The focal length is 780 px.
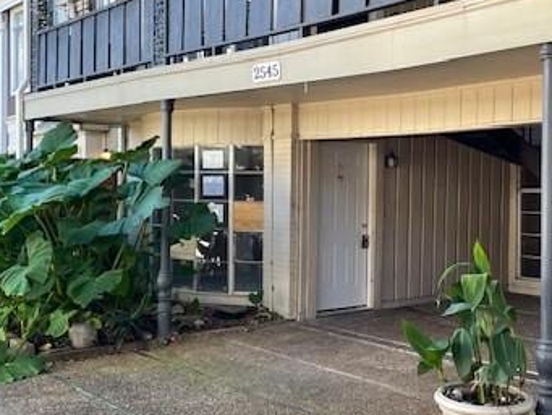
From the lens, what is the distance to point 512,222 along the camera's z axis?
1202 cm

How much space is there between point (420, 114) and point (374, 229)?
271 centimetres

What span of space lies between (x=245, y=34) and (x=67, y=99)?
4.15m

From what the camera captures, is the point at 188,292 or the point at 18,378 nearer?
the point at 18,378

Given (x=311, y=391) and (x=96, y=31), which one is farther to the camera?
(x=96, y=31)

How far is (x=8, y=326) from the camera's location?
8.63 m

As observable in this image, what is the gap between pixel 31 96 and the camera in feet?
40.3

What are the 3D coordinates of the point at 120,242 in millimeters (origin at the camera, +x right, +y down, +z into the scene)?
(-1724, 385, 8813)

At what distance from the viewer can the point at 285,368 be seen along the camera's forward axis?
7476mm

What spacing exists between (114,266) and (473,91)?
14.2ft

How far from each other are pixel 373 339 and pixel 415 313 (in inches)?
70.8

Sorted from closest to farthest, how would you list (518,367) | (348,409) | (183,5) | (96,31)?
(518,367) → (348,409) → (183,5) → (96,31)

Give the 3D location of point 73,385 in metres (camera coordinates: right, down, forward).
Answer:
(-1.79, 1.57, 7.08)

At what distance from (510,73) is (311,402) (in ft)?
10.6

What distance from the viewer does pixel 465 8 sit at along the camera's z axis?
211 inches

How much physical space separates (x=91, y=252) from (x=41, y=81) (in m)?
4.59

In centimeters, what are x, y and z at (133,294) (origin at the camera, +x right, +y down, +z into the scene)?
(-162, 99, 905)

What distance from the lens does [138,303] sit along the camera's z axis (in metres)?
9.08

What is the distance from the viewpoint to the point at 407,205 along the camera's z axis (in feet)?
35.5

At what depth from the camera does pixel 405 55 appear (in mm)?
5923

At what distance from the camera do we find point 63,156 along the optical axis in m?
9.17

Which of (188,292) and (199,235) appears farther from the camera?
(188,292)

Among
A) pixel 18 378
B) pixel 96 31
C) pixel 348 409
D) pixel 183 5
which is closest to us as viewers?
pixel 348 409
